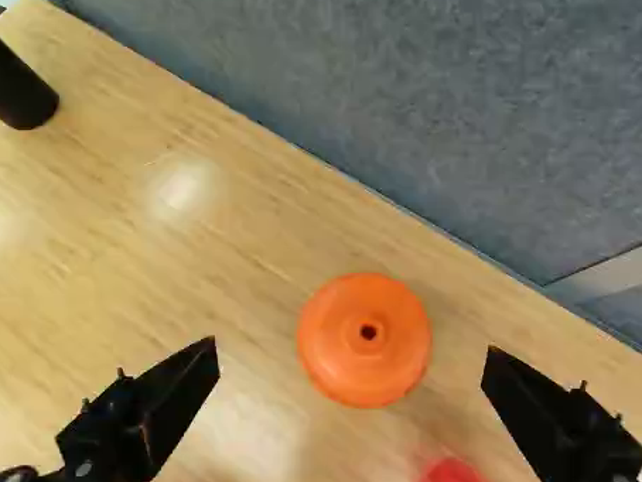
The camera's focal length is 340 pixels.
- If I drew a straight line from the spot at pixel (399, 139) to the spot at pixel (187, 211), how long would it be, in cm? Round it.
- Around 26 cm
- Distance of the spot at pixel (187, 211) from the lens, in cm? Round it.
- Around 43 cm
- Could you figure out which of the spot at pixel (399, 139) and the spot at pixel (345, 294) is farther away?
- The spot at pixel (399, 139)
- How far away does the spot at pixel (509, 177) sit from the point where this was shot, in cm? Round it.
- Around 30 cm
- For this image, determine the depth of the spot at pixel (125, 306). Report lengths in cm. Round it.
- Around 39 cm
